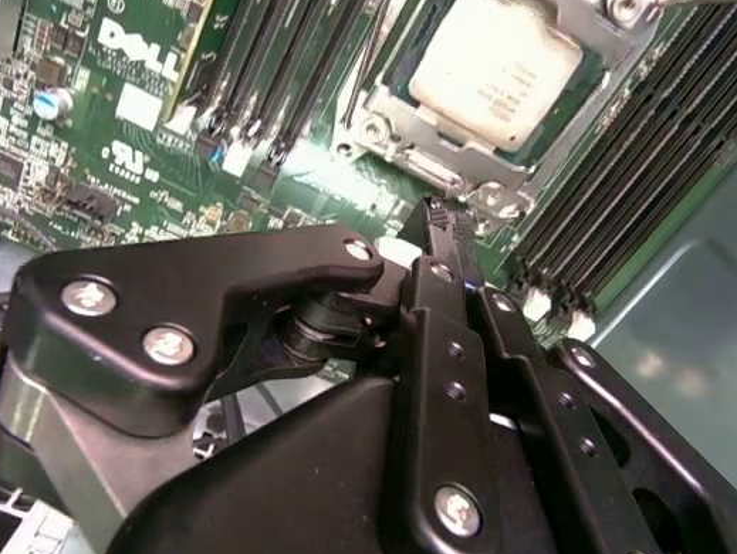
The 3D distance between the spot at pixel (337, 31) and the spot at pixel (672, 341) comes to 146 mm.
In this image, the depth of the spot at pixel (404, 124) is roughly 179 mm.
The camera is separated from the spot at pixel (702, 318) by 173 mm.
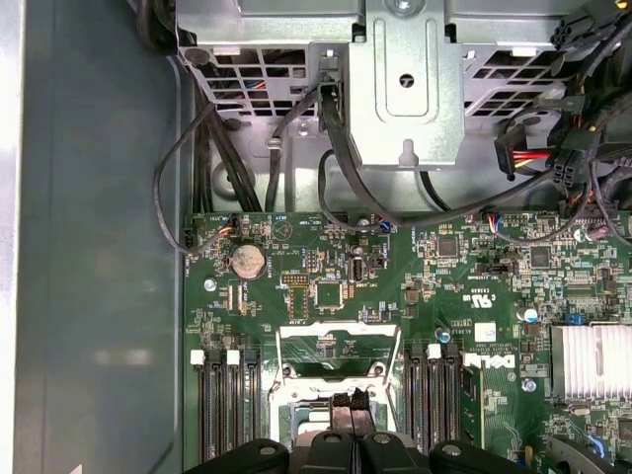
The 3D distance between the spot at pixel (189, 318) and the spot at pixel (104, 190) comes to 109 mm.
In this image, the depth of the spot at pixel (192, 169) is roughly 254 mm.
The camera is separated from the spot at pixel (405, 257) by 241 mm.
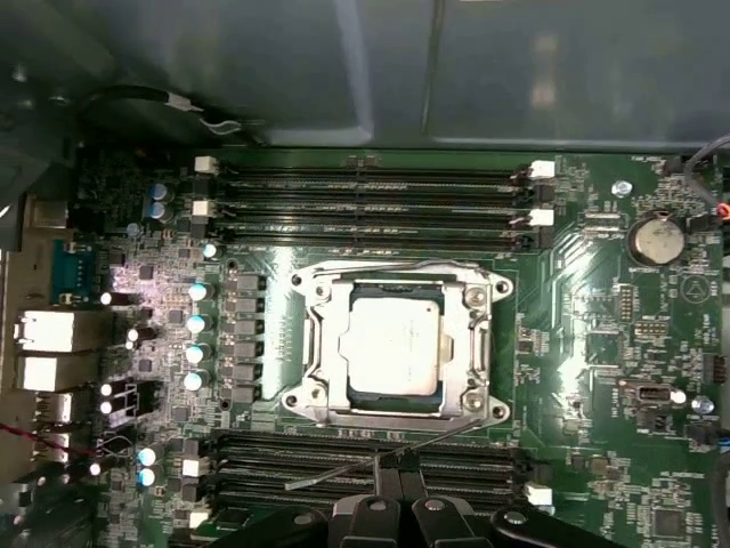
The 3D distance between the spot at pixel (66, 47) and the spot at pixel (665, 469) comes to 280 mm.
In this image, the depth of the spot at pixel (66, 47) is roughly 141 mm.
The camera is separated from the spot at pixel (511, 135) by 195 mm.
